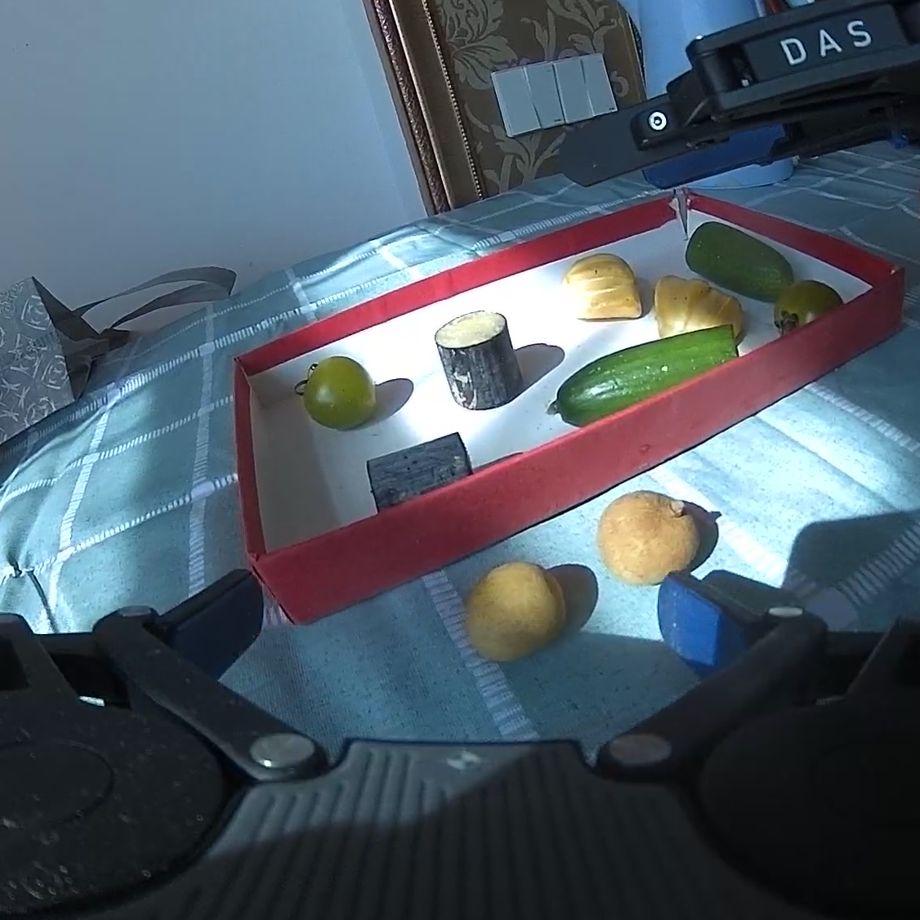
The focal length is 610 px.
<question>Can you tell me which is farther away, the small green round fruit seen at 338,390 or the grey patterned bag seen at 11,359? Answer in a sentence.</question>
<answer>The grey patterned bag is the more distant one.</answer>
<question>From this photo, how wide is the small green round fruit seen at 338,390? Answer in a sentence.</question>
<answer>I'd put it at 1.3 inches.</answer>
